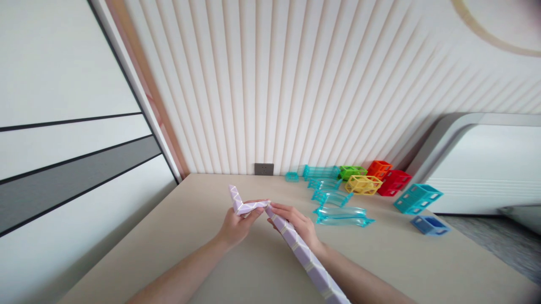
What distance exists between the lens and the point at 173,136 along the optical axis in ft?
1.740

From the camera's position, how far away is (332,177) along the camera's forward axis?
24.37 inches

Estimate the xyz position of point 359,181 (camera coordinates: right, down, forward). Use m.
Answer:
(0.344, 0.165, 0.487)

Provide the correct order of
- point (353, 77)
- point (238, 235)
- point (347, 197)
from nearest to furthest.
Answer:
point (238, 235), point (353, 77), point (347, 197)

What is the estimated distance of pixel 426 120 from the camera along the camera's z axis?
463mm

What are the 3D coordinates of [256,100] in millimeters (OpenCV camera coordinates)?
(-32, -207, 434)

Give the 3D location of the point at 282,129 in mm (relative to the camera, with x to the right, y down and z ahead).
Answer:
(59, -91, 500)

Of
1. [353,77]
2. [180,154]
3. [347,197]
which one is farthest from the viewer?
[180,154]

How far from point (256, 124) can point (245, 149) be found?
0.495 feet

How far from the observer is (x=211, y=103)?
44.3 centimetres

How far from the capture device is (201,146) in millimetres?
557

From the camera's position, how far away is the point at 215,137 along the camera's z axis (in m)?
0.525

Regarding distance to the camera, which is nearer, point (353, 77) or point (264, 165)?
point (353, 77)

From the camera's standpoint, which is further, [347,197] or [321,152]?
[321,152]

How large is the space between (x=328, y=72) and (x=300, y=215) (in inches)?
19.82

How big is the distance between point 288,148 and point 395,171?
0.423 m

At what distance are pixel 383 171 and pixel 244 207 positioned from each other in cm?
61.3

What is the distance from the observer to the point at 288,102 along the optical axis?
0.436 m

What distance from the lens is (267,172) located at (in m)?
0.620

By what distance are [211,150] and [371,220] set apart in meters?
0.632

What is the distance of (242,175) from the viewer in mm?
638

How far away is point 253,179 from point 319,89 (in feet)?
1.713

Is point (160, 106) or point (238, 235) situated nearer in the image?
point (238, 235)
